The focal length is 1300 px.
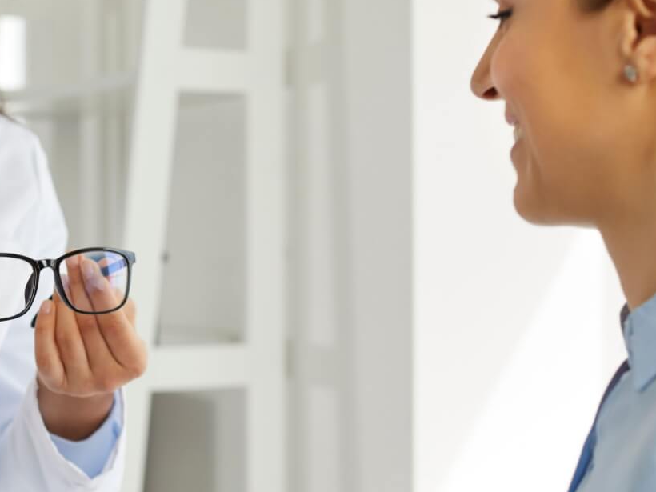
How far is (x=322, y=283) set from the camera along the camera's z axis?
243 centimetres

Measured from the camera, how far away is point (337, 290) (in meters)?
2.28

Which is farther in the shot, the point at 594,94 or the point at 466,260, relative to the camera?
the point at 466,260

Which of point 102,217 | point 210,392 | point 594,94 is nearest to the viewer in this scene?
point 594,94

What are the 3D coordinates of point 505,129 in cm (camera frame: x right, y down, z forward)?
(29, -19, 216)

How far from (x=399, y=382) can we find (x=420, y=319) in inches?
4.6

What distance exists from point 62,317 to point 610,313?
134 centimetres

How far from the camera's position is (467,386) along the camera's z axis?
214cm

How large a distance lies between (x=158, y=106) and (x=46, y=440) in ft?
3.67

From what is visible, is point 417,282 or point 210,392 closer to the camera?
point 417,282

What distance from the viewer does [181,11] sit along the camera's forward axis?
226cm

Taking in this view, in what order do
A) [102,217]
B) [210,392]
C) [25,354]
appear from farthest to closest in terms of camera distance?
[102,217]
[210,392]
[25,354]

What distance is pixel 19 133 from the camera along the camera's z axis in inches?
54.4

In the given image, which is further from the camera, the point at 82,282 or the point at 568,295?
the point at 568,295

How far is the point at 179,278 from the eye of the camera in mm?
2876

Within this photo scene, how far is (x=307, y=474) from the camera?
2433mm

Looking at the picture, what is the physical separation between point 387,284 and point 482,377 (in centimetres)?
22

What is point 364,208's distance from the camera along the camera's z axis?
2.25 m

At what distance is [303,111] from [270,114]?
8 cm

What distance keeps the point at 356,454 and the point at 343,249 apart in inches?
13.9

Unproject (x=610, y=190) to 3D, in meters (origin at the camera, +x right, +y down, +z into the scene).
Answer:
(0.17, -0.03, 0.80)

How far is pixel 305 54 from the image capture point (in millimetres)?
2363

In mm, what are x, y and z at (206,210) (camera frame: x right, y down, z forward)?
(-260, -75, 2773)
